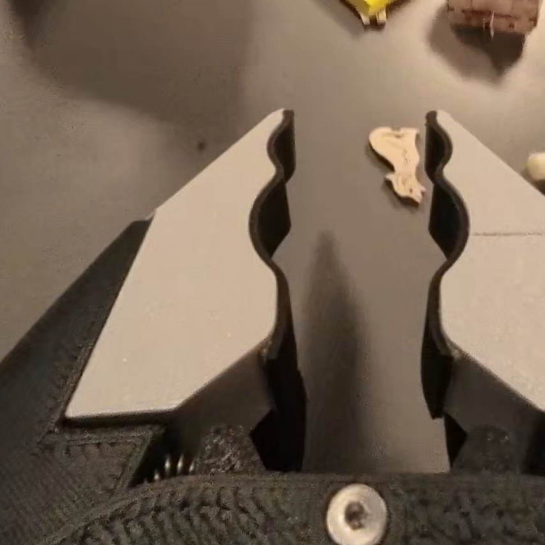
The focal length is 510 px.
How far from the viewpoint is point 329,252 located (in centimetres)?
16.9

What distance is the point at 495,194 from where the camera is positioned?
93mm

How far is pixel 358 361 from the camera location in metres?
0.16

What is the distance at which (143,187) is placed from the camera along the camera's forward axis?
0.588 feet

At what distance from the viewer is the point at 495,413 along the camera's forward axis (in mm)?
68
